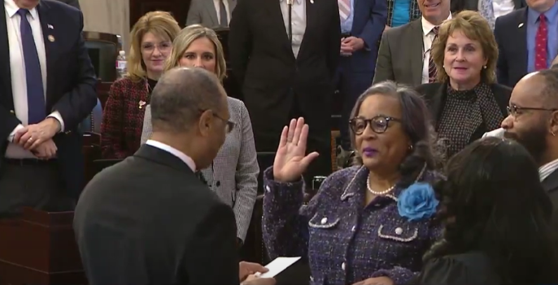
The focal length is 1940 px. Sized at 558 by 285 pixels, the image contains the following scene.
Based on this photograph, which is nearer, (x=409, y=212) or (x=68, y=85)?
(x=409, y=212)

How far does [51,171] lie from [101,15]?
8953 millimetres

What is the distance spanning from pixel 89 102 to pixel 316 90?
2.67m

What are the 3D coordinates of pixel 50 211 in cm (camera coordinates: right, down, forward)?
(-108, 32, 914)

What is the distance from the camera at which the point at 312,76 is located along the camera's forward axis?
11812 mm

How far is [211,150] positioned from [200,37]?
3400mm

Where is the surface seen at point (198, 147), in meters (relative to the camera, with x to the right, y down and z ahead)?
(-0.22, 0.01, 5.27)

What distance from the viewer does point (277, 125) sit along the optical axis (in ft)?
38.5

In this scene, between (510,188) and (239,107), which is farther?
(239,107)

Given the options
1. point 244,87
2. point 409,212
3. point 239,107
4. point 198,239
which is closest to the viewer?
point 198,239

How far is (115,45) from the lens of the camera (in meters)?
13.5

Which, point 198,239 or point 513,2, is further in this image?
point 513,2

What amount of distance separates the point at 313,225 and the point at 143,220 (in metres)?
1.62

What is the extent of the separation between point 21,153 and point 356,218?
3085mm

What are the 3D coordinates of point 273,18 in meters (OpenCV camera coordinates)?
(-0.03, -0.75, 11.66)

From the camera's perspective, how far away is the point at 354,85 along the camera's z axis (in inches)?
506

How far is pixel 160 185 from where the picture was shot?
5.02m

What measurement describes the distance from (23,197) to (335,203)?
110 inches

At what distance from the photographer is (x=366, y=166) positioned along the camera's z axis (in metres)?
6.61

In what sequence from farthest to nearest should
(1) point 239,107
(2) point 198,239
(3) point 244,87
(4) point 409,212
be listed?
(3) point 244,87 > (1) point 239,107 > (4) point 409,212 > (2) point 198,239

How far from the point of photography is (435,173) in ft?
20.9

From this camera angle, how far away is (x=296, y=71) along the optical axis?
1176 cm

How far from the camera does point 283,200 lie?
6465mm
